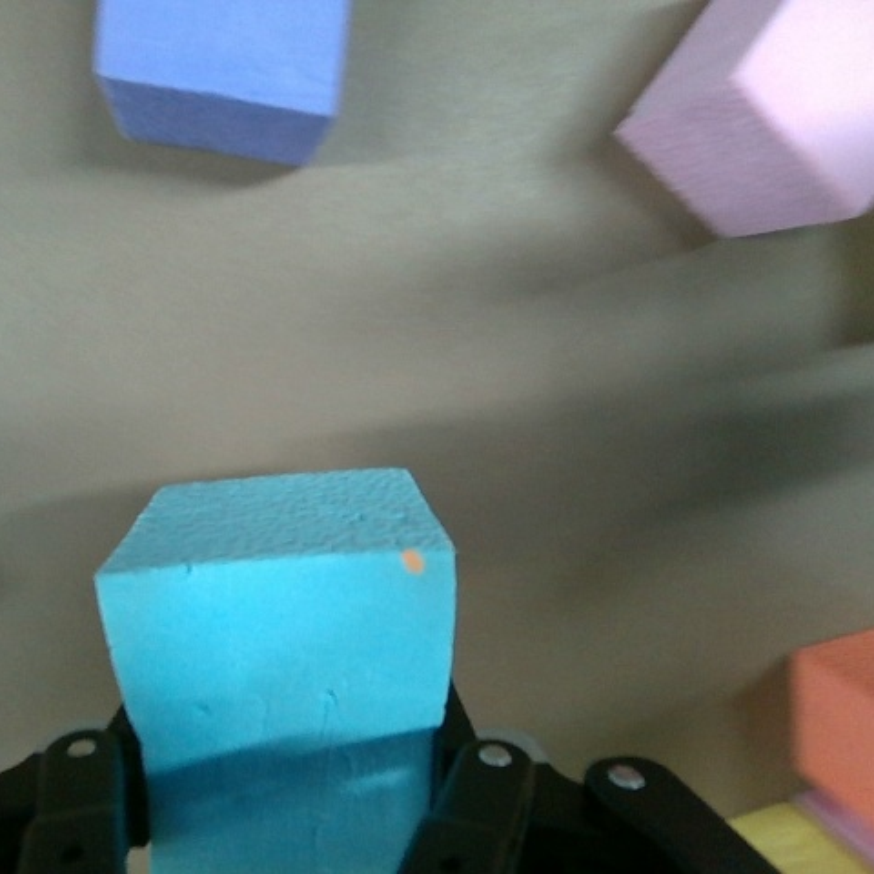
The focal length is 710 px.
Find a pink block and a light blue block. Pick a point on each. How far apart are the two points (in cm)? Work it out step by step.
Pink block: pixel (778, 119), depth ~ 19.8 cm
Light blue block: pixel (235, 77), depth ~ 17.1 cm
Offset across the image ~ 14.9 cm
Depth offset = 19.8 - 17.1 = 2.7 cm
Total distance = sqrt(offset across the image**2 + depth offset**2) = sqrt(14.9**2 + 2.7**2) = 15.1 cm
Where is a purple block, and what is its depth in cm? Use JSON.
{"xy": [867, 842], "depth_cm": 29.3}
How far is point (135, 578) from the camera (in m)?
0.11
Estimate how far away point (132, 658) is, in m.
0.12
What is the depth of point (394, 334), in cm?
24.9
